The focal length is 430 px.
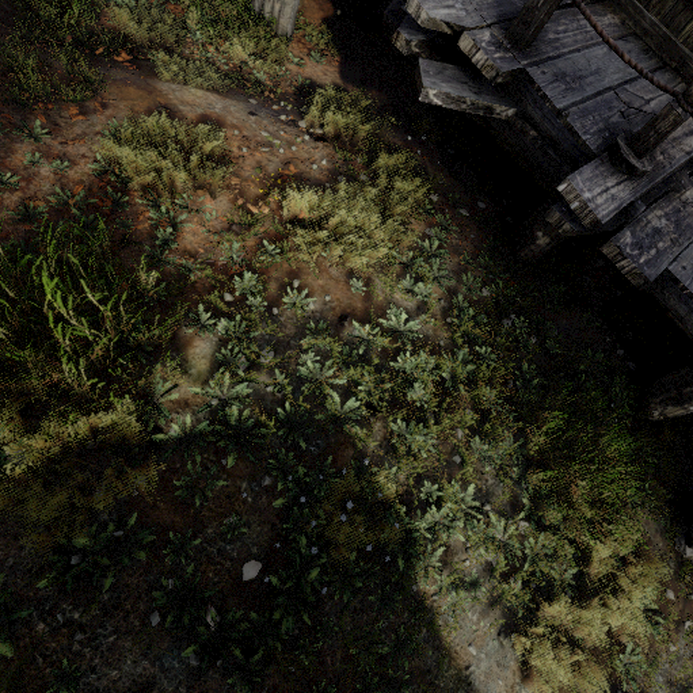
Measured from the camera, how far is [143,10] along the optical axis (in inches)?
213

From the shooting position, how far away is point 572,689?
11.2ft

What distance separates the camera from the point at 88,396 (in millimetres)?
2759

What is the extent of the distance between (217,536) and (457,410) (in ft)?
6.93

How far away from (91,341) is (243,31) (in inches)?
199

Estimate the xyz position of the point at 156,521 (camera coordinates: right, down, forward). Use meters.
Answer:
(-1.16, 1.08, 2.79)

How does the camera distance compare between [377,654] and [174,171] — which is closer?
[377,654]

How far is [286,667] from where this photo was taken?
2749 millimetres

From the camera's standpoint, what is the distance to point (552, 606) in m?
3.40

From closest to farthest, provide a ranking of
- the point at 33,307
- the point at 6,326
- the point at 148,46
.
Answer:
the point at 6,326, the point at 33,307, the point at 148,46

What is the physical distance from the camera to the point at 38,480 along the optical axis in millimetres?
2530

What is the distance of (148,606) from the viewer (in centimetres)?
267

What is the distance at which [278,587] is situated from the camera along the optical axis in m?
2.80

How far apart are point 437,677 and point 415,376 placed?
7.07ft

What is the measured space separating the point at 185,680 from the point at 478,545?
219 centimetres

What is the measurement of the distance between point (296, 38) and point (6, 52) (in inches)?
152

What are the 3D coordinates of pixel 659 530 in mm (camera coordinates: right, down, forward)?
(3067, 1795, 4116)

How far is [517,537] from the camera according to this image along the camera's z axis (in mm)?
3609

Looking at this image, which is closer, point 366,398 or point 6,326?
point 6,326

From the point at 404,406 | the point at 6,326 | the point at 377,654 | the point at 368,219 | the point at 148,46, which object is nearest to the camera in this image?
the point at 6,326

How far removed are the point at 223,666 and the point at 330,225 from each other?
3391 millimetres

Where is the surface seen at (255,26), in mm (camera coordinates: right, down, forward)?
(-1211, -4338, 5832)

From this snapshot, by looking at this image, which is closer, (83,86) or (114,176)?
(114,176)
